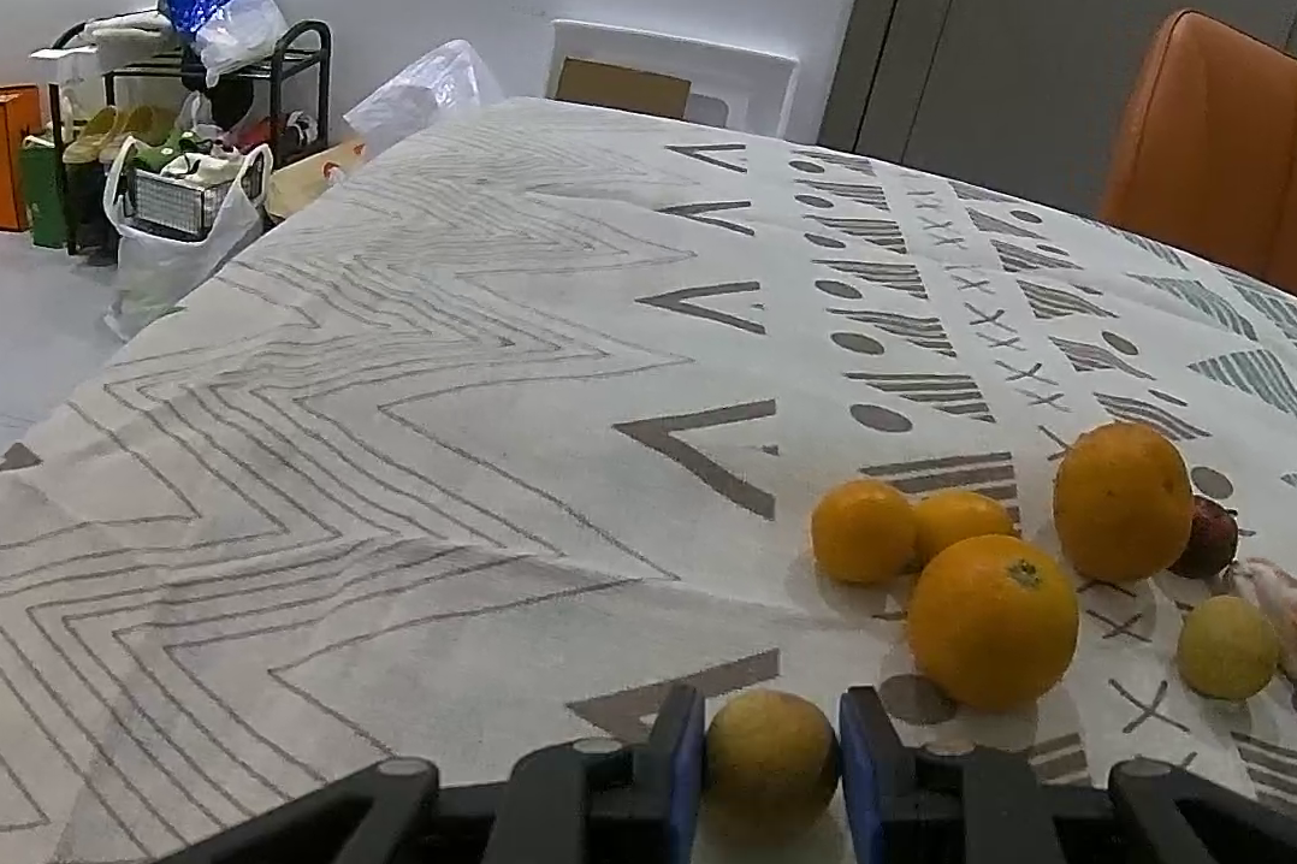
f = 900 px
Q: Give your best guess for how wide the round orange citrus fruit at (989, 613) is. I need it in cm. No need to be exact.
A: 4cm
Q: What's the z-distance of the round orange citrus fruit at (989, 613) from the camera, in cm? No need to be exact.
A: 18cm
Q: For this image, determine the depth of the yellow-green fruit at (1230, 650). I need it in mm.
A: 203mm
